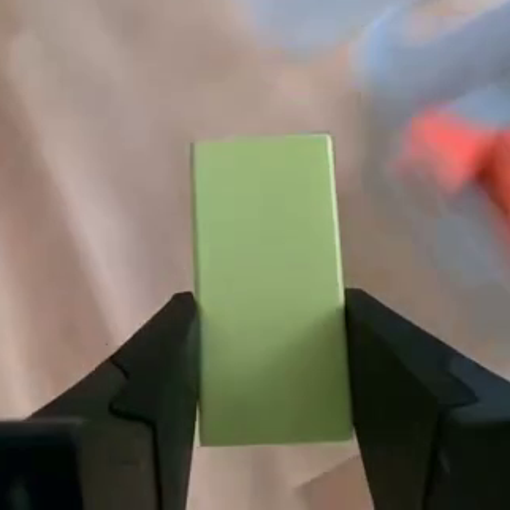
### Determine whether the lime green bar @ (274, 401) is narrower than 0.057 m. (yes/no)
Yes.

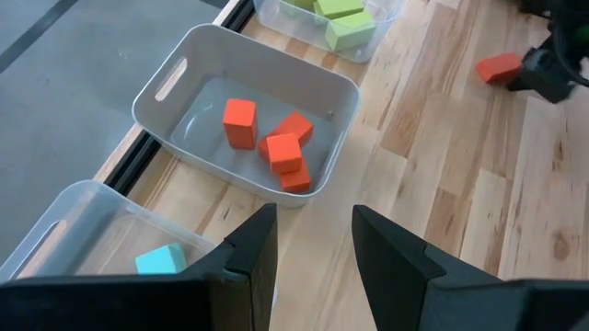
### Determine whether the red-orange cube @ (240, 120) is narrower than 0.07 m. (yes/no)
Yes.

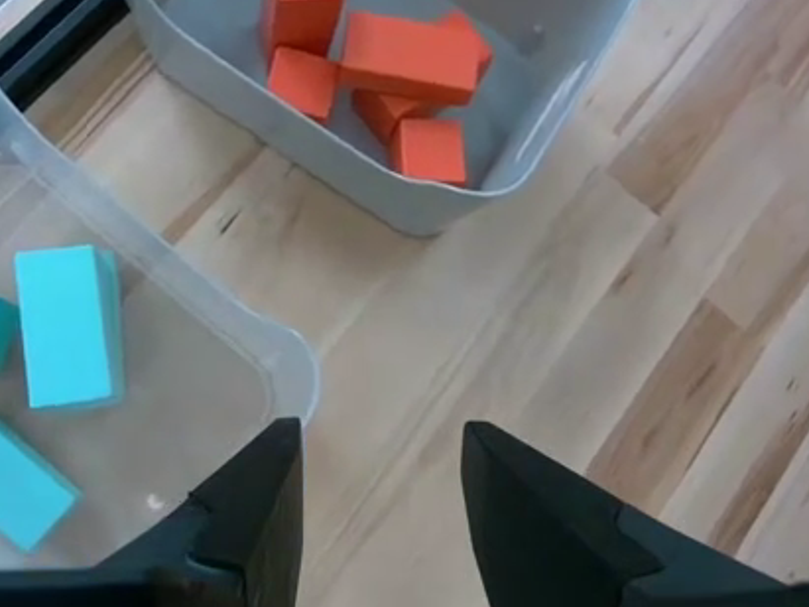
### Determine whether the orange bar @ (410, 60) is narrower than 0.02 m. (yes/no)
No.

